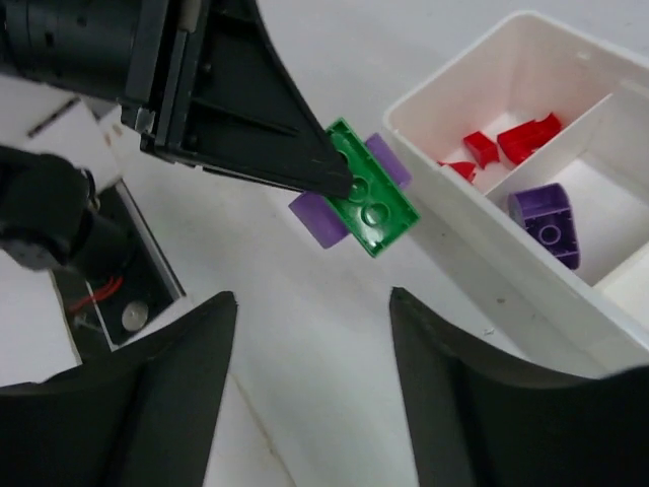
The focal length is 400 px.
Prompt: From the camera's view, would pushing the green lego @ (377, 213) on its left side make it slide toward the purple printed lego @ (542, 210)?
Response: yes

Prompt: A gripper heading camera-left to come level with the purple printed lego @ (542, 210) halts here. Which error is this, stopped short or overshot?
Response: overshot

